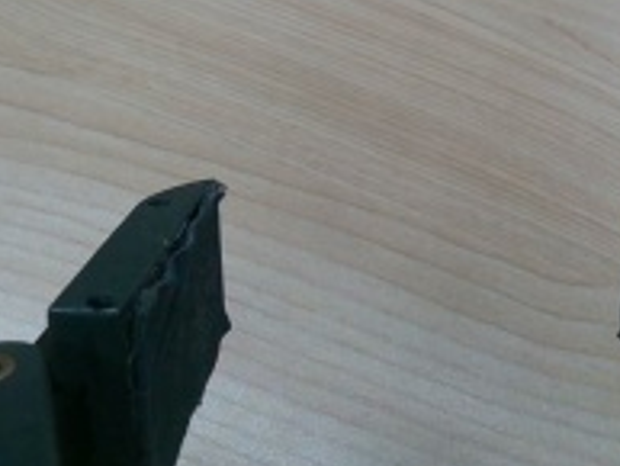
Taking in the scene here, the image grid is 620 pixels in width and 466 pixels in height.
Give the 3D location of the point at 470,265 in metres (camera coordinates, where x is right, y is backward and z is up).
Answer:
(0.042, -0.180, -0.008)

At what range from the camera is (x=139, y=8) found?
21.9 cm

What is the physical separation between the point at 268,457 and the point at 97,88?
114 millimetres

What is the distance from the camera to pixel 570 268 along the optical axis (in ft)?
0.595

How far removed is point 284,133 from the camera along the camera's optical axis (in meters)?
0.198

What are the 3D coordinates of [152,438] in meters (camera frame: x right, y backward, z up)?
(-0.016, -0.075, -0.021)

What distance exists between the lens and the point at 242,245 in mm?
179

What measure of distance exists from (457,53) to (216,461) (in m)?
0.142

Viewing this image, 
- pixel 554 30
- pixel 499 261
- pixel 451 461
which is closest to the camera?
pixel 451 461

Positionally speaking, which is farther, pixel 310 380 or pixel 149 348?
pixel 310 380

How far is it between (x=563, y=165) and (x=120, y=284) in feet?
0.515

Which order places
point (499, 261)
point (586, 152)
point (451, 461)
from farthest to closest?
1. point (586, 152)
2. point (499, 261)
3. point (451, 461)

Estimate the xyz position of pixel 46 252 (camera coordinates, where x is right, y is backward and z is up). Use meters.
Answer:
(-0.063, -0.175, -0.004)

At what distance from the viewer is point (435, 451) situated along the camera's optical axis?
0.510 feet

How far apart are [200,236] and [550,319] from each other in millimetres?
112

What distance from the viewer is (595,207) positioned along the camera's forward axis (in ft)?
0.629

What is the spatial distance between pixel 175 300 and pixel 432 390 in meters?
0.096

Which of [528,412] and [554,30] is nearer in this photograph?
[528,412]

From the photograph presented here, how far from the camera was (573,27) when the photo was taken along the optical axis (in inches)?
9.05

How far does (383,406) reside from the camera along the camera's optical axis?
160mm

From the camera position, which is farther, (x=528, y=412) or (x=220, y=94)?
(x=220, y=94)

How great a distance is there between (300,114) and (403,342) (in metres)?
0.074

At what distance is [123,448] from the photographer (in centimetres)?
7.5
